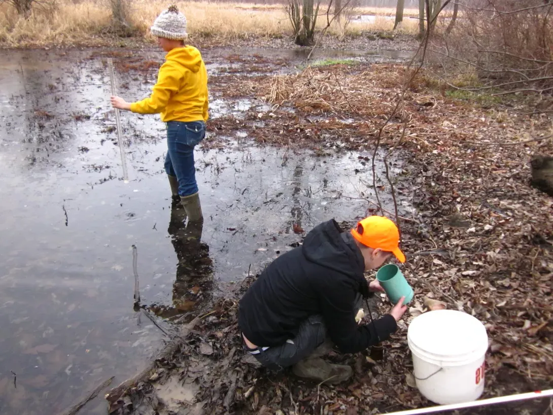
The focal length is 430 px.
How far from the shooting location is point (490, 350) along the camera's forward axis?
10.0 ft

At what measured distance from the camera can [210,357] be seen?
3463mm

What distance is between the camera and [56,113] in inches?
376

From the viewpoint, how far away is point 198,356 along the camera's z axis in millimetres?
3488

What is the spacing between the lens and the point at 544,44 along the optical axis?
9609 millimetres

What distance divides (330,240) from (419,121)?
7.17 meters

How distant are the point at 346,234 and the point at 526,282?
2.06 metres

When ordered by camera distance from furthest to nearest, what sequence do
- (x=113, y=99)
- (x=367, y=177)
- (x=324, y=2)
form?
(x=324, y=2) → (x=367, y=177) → (x=113, y=99)

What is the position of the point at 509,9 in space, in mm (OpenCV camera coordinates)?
(5126, -4366, 9453)

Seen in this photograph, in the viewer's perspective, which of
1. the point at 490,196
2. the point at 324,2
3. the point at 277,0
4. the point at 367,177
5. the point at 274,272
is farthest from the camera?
the point at 277,0

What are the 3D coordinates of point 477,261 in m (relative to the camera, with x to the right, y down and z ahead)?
(1.95, 0.52, 4.16)

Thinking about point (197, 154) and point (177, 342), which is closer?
point (177, 342)

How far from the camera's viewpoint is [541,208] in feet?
16.2

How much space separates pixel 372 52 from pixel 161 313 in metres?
21.4

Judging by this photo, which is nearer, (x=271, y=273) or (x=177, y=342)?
(x=271, y=273)

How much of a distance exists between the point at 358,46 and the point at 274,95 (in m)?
16.1

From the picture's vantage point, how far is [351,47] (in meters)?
24.3

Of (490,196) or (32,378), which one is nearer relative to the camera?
(32,378)

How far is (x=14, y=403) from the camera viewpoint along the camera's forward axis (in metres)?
3.12

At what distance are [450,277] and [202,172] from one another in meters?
4.17

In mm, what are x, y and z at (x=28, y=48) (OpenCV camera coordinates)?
(-10734, -6867, 18578)

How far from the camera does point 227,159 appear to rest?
7.38 m

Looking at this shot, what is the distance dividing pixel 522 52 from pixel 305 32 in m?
15.2
